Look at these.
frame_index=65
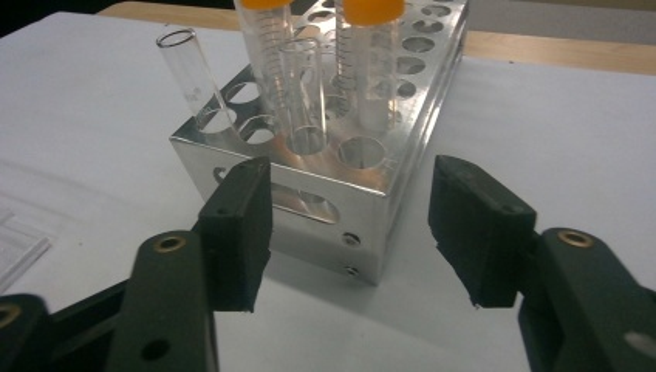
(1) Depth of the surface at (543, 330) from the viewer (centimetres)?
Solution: 6.4 cm
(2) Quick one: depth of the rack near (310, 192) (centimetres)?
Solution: 13.7 cm
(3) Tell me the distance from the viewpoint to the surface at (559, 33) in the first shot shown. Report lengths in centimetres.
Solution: 181.7 cm
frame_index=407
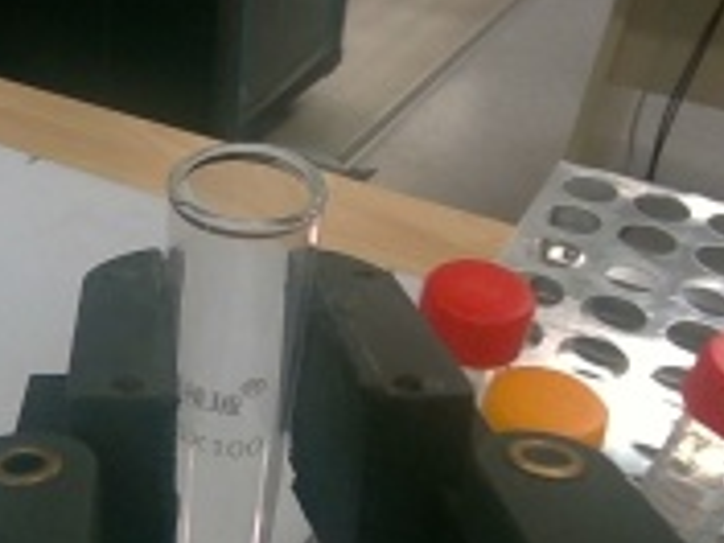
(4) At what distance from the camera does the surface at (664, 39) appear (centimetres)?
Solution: 147.9 cm
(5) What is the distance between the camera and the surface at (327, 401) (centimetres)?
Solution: 9.0 cm
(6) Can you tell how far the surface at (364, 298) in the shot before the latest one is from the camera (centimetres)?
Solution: 17.0 cm
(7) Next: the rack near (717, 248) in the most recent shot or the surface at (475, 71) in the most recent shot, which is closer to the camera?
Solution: the rack near (717, 248) in the most recent shot
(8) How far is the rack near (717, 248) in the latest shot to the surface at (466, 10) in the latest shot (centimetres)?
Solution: 265.6 cm
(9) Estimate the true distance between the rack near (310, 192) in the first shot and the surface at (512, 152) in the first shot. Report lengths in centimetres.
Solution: 16.7 cm
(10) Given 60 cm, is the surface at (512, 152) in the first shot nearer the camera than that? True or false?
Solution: true
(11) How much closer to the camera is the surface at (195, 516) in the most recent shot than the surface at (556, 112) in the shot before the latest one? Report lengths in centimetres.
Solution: 16.0 cm
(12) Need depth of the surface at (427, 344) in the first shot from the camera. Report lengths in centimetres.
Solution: 15.3 cm
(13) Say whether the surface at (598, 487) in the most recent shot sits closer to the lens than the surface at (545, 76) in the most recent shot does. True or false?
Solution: true
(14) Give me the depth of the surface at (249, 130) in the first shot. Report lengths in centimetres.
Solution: 15.1 cm
